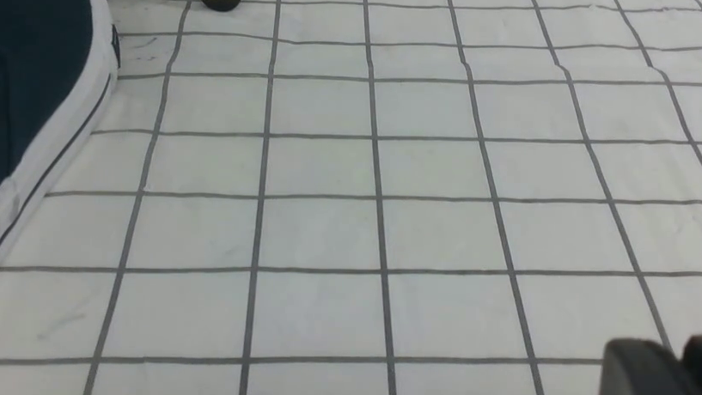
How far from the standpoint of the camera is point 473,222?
305mm

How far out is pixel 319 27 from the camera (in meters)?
0.406

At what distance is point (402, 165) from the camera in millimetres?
329

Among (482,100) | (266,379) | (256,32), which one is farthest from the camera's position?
(256,32)

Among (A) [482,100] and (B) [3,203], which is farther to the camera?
(A) [482,100]

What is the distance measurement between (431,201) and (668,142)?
115mm

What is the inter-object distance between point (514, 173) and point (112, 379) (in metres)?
0.179

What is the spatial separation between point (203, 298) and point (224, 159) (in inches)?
2.98

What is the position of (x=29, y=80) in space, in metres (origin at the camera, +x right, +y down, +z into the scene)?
(-0.121, -0.044, 0.297)

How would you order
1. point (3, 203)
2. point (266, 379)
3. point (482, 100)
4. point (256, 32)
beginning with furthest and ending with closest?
point (256, 32), point (482, 100), point (3, 203), point (266, 379)

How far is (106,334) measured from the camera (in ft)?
0.858

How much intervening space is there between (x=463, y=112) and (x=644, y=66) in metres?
0.103

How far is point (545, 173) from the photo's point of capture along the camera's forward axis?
328mm

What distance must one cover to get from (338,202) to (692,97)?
184mm

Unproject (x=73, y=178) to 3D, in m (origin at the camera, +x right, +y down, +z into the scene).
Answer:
(-0.112, -0.008, 0.317)

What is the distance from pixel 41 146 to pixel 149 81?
80 mm

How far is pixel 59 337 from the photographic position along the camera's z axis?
26.0 cm

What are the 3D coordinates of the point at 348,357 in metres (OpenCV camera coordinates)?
(-0.001, 0.053, 0.257)

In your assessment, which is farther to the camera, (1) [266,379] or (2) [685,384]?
(1) [266,379]

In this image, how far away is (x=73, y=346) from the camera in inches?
10.14

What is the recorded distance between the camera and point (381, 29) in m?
0.407

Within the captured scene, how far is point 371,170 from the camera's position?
0.326 metres

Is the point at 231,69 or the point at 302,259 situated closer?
the point at 302,259
